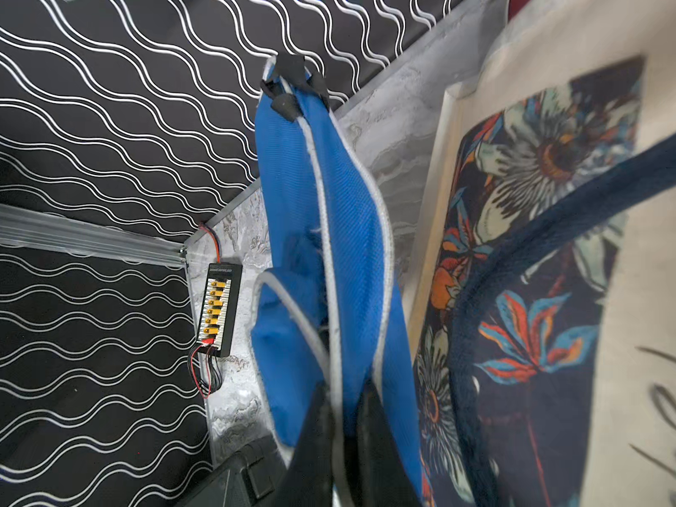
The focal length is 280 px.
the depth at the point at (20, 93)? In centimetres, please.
33.6 centimetres
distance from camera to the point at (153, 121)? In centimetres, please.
40.4 centimetres
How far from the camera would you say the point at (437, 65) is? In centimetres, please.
36.8 centimetres
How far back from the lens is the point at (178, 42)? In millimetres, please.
330 millimetres
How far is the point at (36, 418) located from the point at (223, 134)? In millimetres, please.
414 millimetres
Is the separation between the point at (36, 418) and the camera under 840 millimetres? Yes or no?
yes
